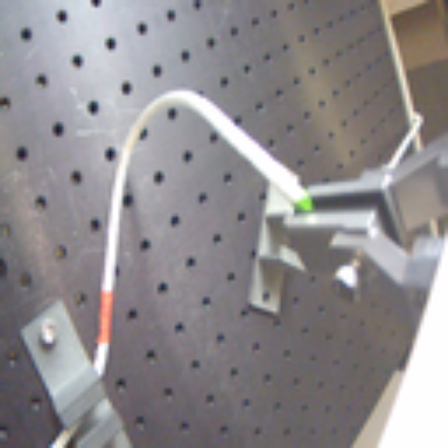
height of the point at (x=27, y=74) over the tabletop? It's 0.000 m up.
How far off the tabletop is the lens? It's 0.222 m up.
